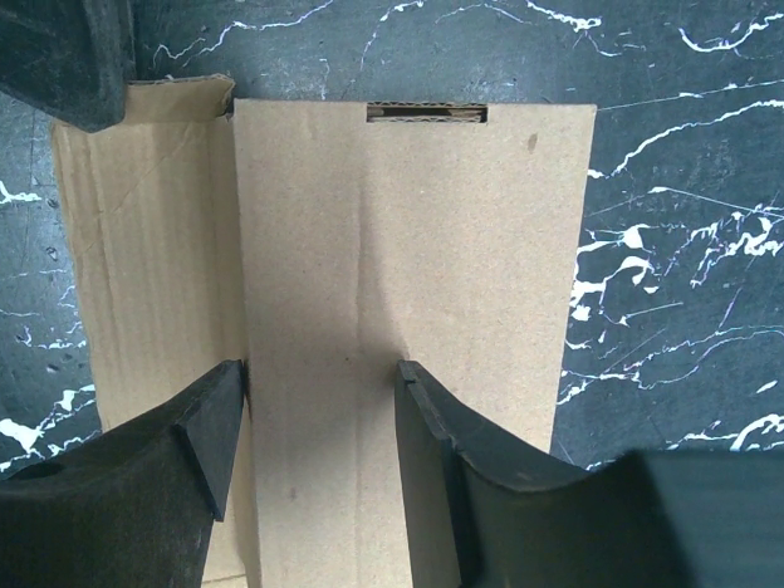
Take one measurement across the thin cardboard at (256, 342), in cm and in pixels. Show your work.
Real size ≈ 14.8 cm
Endpoints: (86, 329), (559, 366)
Size in pixels = √((559 − 86)² + (366 − 329)²) = 474 px
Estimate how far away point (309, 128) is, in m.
0.125
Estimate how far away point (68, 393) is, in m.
0.187
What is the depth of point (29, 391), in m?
0.184
